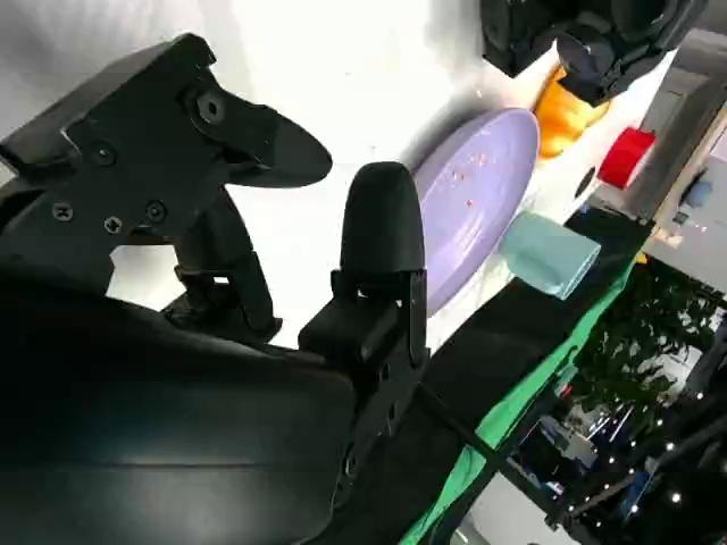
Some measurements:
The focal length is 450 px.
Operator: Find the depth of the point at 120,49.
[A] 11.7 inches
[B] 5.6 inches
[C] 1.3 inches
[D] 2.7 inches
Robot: B
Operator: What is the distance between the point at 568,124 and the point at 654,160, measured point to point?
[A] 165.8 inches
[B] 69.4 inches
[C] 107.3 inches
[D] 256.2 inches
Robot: B
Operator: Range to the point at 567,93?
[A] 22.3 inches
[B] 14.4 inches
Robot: B
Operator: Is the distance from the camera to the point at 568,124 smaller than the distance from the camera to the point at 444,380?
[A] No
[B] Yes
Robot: B
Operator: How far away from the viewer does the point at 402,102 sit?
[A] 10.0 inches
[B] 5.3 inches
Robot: A
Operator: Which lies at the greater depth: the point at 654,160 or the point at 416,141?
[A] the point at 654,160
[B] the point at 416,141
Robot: A
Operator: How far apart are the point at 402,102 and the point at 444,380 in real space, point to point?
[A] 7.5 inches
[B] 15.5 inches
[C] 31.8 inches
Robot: C
